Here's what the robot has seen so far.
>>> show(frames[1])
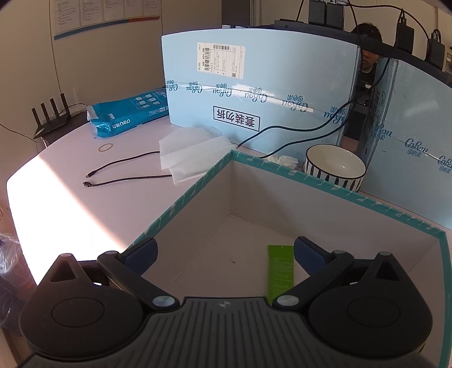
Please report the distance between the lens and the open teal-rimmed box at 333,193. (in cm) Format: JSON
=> {"result_cm": 21.5}
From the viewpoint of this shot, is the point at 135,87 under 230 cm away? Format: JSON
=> {"result": true}
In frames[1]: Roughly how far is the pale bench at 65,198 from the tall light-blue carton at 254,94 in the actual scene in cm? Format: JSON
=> {"result_cm": 46.3}
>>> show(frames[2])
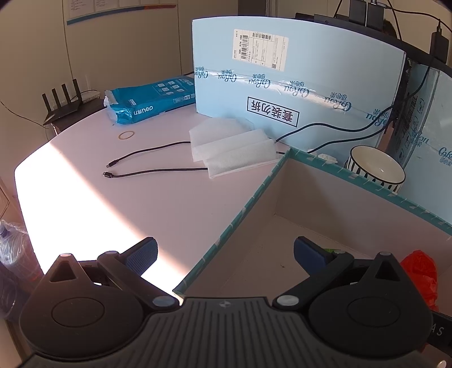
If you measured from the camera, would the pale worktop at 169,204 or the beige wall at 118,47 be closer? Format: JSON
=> {"result": "pale worktop"}
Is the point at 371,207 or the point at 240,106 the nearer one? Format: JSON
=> {"result": "point at 371,207"}
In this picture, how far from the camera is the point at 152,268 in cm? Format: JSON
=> {"result_cm": 24.5}
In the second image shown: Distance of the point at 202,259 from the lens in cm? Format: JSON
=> {"result_cm": 13.3}
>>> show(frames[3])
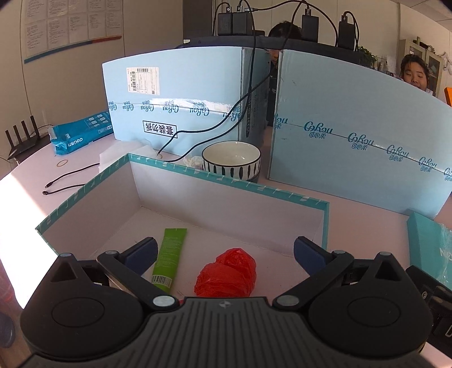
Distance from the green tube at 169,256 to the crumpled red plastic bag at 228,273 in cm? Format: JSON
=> {"result_cm": 10.6}
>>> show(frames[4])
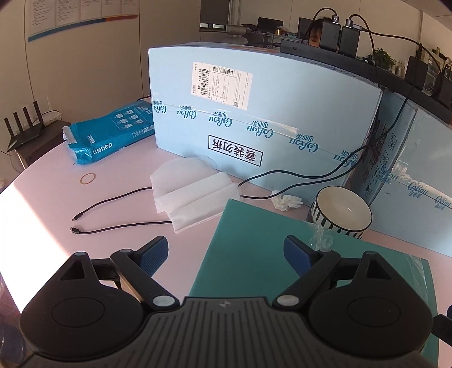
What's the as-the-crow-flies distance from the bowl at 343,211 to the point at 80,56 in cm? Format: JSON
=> {"result_cm": 195.3}
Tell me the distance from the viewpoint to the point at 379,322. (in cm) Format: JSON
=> {"result_cm": 4.0}
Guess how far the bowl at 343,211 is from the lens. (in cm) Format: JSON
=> {"result_cm": 35.0}
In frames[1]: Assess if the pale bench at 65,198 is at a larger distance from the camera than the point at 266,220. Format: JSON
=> {"result": true}
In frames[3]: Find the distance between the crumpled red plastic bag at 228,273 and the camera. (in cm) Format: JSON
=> {"result_cm": 22.4}
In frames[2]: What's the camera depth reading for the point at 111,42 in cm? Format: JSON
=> {"result_cm": 123.5}
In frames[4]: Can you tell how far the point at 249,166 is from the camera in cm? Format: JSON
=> {"result_cm": 44.5}
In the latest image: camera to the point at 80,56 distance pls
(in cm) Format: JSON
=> {"result_cm": 115.1}
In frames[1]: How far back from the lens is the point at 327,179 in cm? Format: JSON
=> {"result_cm": 29.0}
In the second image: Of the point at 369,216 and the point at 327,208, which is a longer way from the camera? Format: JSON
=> {"result": "point at 327,208"}
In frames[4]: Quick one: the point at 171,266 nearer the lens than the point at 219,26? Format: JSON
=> {"result": true}
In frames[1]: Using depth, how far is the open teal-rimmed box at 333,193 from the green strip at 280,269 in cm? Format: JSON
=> {"result_cm": 11.7}
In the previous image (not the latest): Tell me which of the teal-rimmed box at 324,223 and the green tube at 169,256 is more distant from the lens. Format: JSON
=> {"result": "green tube"}
